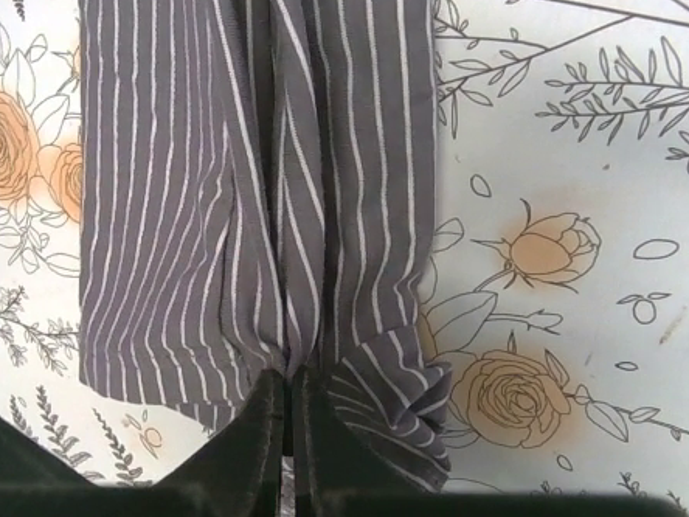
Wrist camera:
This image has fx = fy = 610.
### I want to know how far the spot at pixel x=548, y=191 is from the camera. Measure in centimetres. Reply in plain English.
About 14.2 cm.

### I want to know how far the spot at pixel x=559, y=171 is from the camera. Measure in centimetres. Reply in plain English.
About 14.0 cm.

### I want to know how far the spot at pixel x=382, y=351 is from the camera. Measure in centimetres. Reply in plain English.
About 15.8 cm.

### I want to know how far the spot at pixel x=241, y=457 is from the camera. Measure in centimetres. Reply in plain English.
About 8.8 cm.

